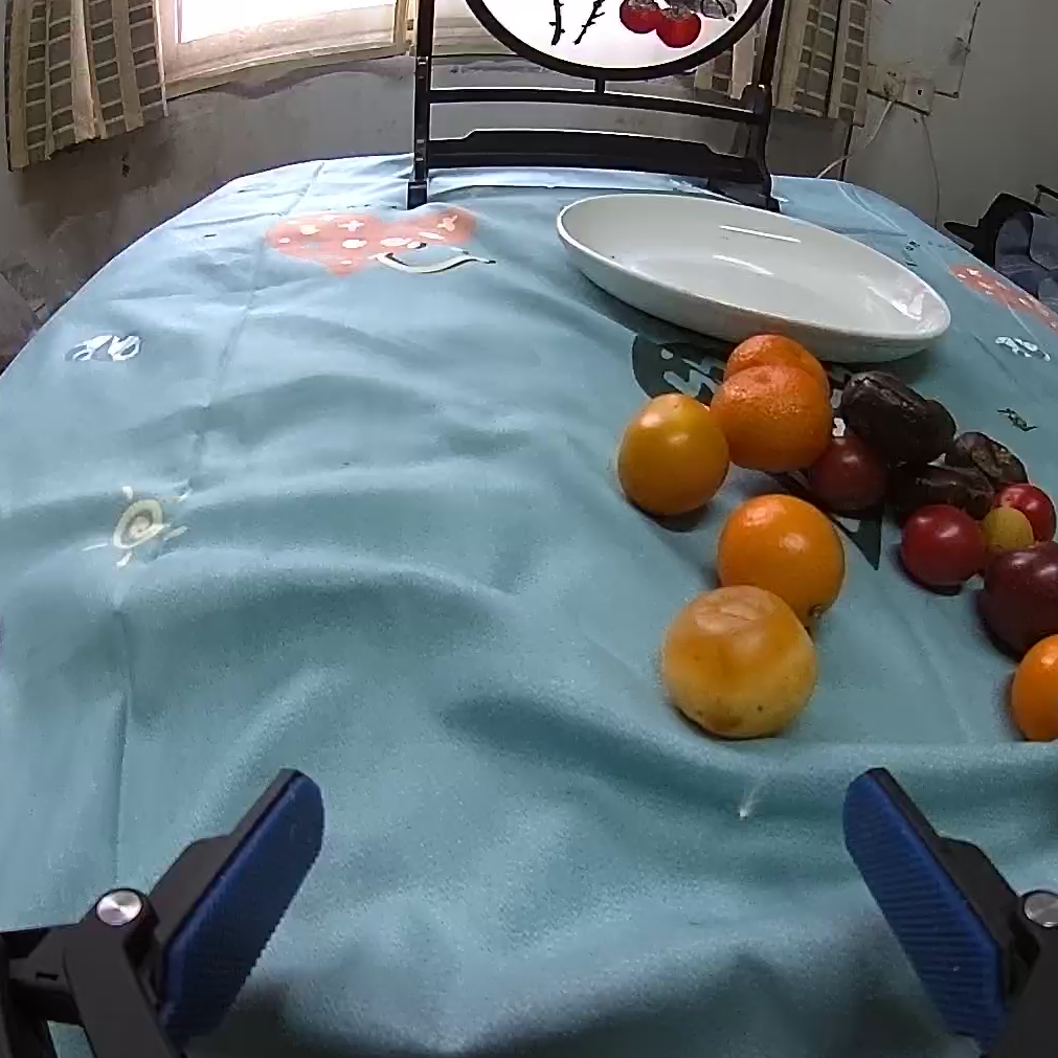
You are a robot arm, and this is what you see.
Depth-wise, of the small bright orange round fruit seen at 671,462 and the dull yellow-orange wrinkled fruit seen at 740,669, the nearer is the dull yellow-orange wrinkled fruit.
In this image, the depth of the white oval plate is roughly thirty-nine centimetres.
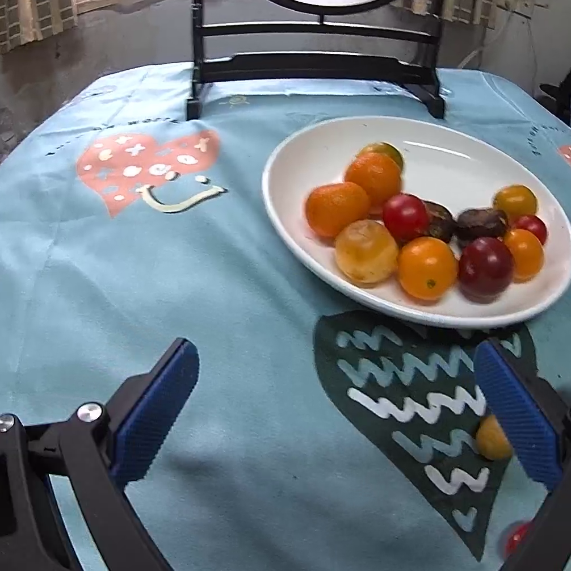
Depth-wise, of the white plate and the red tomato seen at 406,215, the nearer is the red tomato.
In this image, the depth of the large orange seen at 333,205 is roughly twenty-two centimetres.
